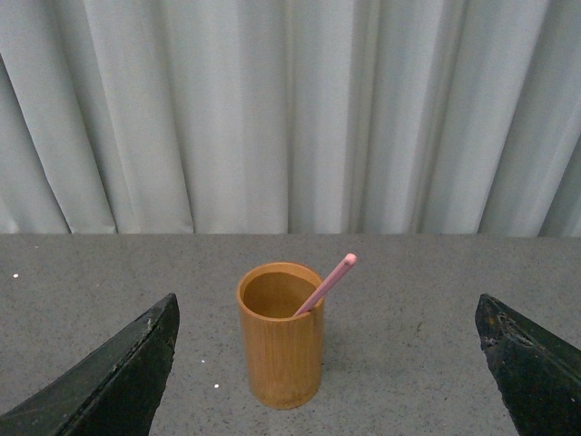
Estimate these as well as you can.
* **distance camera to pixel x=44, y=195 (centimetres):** 61.6
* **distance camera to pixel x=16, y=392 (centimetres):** 38.9
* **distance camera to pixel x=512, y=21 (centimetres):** 50.2
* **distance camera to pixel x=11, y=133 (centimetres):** 55.6
